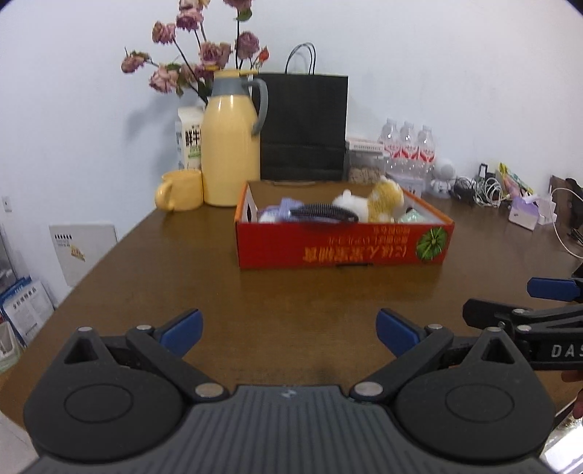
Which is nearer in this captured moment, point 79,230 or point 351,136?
point 351,136

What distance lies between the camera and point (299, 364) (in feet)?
0.756

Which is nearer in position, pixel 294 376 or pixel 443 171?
pixel 294 376

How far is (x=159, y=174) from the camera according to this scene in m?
0.823

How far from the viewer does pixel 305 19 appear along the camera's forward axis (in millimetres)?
614

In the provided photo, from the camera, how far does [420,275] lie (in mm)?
367

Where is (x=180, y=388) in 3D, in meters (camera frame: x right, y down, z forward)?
(-0.028, 0.037, 0.059)

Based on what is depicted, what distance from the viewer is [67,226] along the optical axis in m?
0.882

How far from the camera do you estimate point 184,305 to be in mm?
297

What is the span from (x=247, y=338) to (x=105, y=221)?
95.2 cm

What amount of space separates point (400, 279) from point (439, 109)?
0.713 meters

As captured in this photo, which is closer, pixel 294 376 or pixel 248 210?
pixel 294 376

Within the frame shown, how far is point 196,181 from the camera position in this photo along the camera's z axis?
1.887 feet

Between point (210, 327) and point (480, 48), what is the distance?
3.810ft

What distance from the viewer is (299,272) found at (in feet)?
1.208

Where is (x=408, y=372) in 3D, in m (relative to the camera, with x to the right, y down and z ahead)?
(0.033, 0.036, 0.065)

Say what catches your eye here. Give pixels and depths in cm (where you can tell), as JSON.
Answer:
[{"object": "tissue pack", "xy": [525, 213]}, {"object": "milk carton", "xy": [190, 140], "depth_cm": 61.2}, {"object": "dark comb", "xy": [324, 212], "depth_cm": 32.4}, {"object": "red cardboard box", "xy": [343, 246], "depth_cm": 36.3}, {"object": "yellow mug", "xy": [180, 191], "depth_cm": 55.8}, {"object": "brown table", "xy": [292, 292], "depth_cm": 32.8}]

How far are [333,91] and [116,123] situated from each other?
723 millimetres
